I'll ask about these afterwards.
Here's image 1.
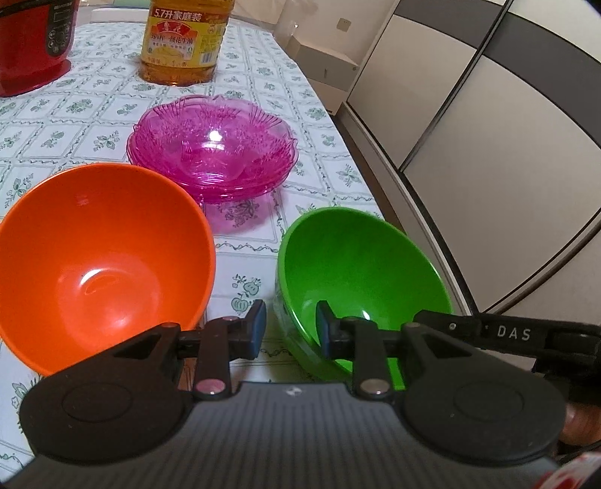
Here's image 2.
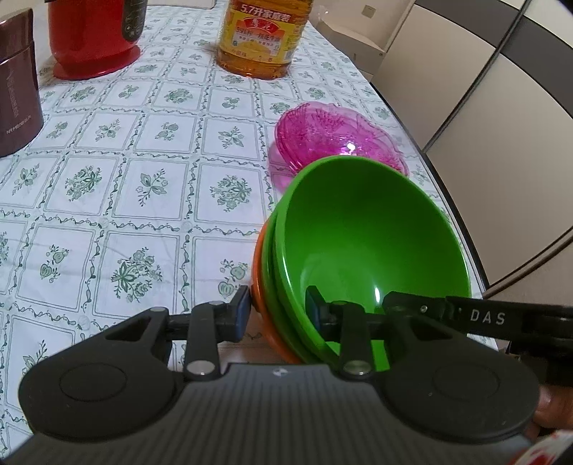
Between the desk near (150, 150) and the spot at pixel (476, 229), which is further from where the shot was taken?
the spot at pixel (476, 229)
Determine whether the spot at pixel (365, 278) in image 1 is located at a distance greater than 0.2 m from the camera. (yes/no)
yes
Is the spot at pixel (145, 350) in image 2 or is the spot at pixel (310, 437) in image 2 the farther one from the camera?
the spot at pixel (145, 350) in image 2
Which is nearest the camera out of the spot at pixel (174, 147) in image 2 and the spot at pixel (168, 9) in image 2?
the spot at pixel (174, 147) in image 2
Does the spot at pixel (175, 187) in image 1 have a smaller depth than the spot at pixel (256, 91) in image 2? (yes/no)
yes
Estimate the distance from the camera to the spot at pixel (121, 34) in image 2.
0.328 m
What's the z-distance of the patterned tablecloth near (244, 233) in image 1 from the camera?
0.273 m
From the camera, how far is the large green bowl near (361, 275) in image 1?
0.239 m
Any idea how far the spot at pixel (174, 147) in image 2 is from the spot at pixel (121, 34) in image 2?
0.300 m
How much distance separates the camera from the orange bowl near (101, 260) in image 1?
0.184 m
